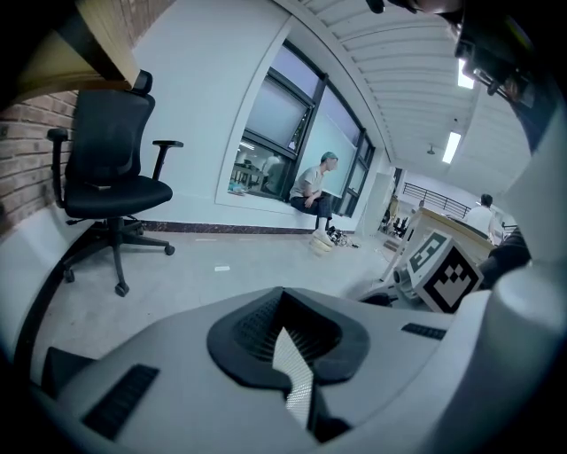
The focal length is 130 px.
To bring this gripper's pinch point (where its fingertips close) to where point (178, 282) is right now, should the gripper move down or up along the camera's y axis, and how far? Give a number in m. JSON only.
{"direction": "down", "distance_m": 0.260}

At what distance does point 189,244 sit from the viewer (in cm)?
92.0

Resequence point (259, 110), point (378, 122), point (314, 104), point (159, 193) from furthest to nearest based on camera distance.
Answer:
1. point (378, 122)
2. point (314, 104)
3. point (259, 110)
4. point (159, 193)

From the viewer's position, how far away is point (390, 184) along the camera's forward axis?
9.738 feet

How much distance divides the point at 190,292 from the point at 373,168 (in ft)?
14.89

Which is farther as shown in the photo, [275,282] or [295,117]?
[295,117]

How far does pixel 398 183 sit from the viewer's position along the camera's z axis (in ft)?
14.03

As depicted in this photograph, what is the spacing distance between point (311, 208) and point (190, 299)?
1.52 m

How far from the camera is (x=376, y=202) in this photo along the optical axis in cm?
321.0

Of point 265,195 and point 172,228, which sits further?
point 265,195

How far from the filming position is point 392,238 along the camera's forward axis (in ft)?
13.12

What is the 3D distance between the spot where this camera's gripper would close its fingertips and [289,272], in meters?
0.99

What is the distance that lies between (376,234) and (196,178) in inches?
203.17

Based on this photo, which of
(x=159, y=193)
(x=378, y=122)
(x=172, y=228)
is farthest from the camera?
(x=378, y=122)

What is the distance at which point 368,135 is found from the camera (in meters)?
2.74

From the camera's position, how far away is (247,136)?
4.292 ft

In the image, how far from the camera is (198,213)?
106.2cm

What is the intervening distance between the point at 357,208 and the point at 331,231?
1.97m

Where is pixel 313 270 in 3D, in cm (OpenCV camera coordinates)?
(29.2, 42.7, 118.5)

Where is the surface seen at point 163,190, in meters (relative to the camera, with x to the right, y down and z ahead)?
(-0.586, -0.168, 0.526)

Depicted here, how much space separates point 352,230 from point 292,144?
9.473ft

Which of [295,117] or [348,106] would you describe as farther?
[348,106]

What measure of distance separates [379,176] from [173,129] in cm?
430.3

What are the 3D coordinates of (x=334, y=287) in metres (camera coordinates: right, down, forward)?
(0.435, 0.527, 1.002)

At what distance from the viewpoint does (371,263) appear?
1782 mm

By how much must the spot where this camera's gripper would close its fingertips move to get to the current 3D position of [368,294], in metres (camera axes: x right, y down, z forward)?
(0.132, 0.061, 0.070)

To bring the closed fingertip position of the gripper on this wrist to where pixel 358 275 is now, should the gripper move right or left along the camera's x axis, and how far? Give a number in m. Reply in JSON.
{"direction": "right", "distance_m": 0.857}
